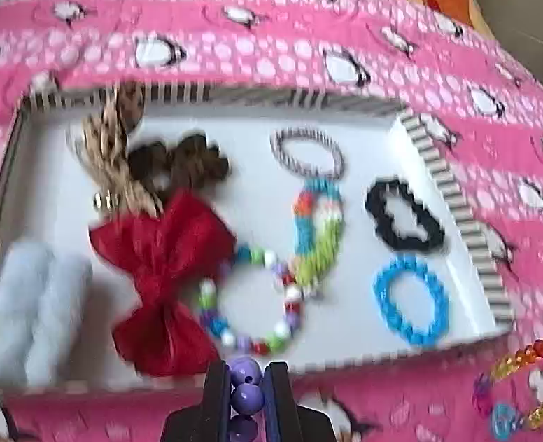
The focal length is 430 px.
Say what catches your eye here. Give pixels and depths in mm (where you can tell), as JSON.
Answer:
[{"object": "multicoloured bead bracelet", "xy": [257, 307]}, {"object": "blue bracelet", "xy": [412, 301]}, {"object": "black scrunchie", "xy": [405, 217], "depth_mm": 333}, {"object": "red bow", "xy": [166, 272], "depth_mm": 230}, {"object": "purple bead bracelet", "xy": [246, 396]}]

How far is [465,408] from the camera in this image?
247mm

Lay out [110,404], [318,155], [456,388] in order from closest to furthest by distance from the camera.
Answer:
[110,404], [456,388], [318,155]

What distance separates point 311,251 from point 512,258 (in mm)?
200

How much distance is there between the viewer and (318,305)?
26.8 centimetres

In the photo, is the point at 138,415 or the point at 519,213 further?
the point at 519,213

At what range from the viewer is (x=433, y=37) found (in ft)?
1.678

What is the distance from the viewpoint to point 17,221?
0.248 m

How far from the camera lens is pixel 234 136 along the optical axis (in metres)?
0.340

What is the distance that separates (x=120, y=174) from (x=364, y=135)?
0.220m

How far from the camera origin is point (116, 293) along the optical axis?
0.241m

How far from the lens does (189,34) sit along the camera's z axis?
0.411 m

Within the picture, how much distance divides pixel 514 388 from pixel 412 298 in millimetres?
108

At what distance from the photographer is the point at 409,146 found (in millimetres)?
370

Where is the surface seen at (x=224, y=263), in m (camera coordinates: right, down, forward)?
(-0.029, 0.026, 0.262)

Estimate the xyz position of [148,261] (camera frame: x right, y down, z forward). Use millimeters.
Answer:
(-67, 22, 230)

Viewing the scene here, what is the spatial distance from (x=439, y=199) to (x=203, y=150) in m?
0.190
